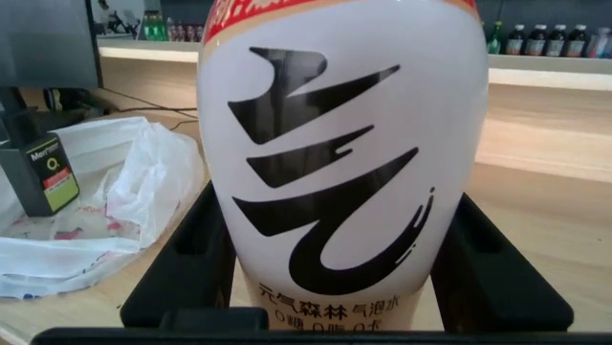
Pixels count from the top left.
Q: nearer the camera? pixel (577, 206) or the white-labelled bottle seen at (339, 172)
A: the white-labelled bottle seen at (339, 172)
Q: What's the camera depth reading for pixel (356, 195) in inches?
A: 2.6 inches
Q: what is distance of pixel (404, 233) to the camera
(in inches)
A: 2.9 inches
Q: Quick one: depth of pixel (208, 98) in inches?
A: 2.8 inches
